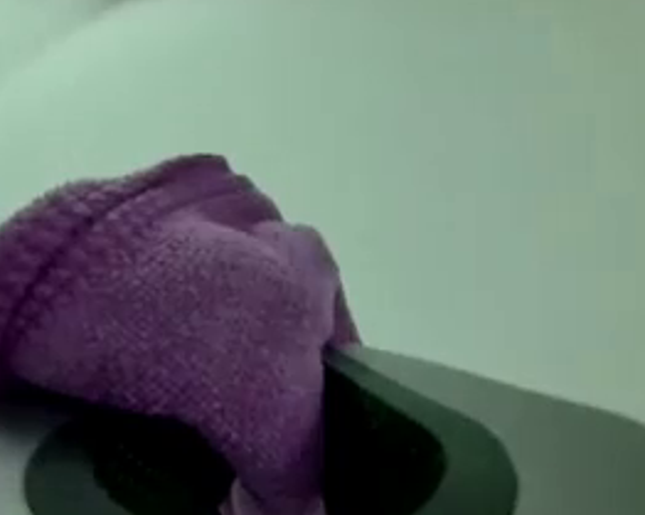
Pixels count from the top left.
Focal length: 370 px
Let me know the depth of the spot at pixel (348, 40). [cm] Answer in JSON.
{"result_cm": 60}
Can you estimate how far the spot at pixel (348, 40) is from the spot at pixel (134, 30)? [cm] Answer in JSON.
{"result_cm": 90}
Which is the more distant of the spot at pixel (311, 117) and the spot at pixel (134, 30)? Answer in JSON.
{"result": "spot at pixel (134, 30)"}
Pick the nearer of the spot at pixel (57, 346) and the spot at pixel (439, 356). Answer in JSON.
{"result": "spot at pixel (57, 346)"}
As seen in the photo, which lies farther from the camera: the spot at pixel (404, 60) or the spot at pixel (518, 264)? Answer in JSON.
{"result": "spot at pixel (404, 60)"}
